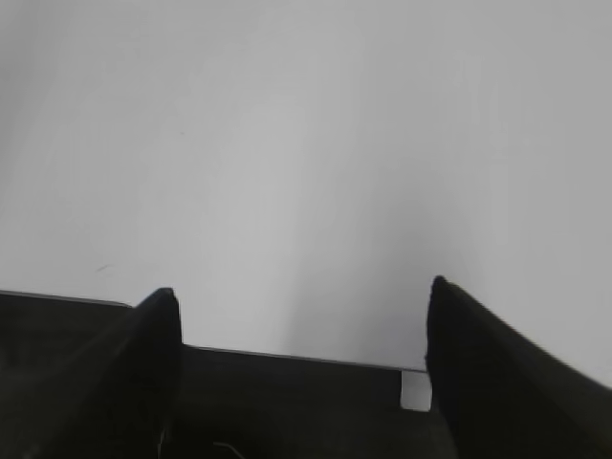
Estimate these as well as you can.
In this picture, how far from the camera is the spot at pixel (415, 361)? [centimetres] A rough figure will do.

The depth is 32 cm.

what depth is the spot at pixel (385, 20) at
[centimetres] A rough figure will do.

Roughly 45 cm.

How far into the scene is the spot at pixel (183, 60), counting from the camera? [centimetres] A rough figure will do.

That's 43 cm.

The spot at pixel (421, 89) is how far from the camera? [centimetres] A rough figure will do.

Close to 41 cm.

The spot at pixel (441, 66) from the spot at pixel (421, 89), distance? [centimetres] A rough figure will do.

Straight line: 3 cm.

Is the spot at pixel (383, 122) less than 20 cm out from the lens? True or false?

False.

